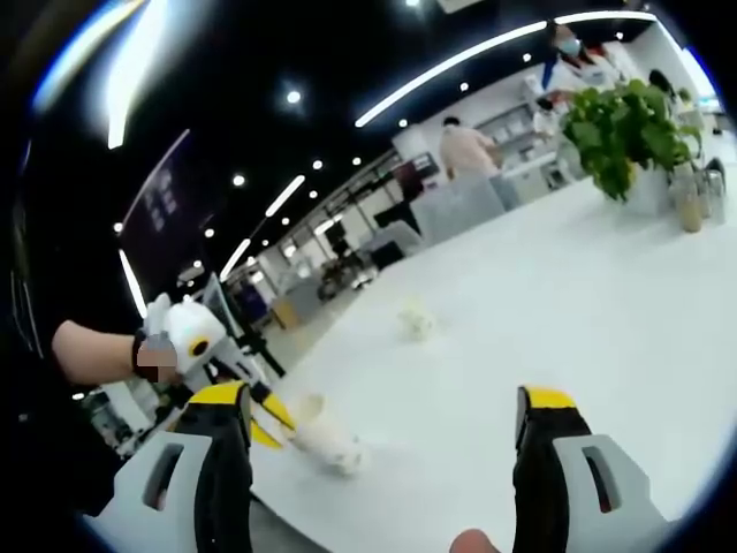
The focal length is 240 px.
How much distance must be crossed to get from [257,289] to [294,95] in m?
4.84

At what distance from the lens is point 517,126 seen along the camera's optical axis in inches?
138.72

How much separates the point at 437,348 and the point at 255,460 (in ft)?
1.43

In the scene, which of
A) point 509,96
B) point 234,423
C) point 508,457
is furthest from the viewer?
point 509,96

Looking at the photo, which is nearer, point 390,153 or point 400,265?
point 400,265

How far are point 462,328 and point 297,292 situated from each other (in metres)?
5.50

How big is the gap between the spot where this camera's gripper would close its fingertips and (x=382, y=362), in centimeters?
37.6

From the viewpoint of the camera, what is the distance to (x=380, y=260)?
16.224 feet

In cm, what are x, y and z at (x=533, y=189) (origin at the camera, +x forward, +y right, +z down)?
(222.0, 171.2, -102.2)

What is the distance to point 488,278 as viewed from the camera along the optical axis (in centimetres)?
55.4

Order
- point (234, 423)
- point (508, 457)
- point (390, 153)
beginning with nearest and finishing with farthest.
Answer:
1. point (234, 423)
2. point (508, 457)
3. point (390, 153)

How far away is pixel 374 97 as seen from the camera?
3192mm

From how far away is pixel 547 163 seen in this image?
2.02 metres

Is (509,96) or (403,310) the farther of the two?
(509,96)

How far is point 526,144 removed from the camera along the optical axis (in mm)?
3574

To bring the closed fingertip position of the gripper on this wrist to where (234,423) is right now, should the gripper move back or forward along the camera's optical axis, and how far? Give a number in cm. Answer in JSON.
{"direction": "back", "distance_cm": 5.8}

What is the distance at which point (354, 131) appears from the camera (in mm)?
4015

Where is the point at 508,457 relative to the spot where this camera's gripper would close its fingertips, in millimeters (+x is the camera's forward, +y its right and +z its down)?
(38, 112, 116)

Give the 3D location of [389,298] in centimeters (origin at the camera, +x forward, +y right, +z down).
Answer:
(85.6, 3.2, 6.4)

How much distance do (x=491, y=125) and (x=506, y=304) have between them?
5045 mm

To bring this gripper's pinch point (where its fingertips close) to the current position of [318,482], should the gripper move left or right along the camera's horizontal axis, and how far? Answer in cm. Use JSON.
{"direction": "left", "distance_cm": 9.9}

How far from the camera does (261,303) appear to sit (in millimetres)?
5609

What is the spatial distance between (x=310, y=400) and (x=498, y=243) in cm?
69.9

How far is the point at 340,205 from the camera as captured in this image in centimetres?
584.8

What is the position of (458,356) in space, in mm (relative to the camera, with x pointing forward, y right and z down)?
(368, 126, 122)

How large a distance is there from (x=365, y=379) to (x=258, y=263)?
5.88 m

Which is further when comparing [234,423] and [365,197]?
[365,197]
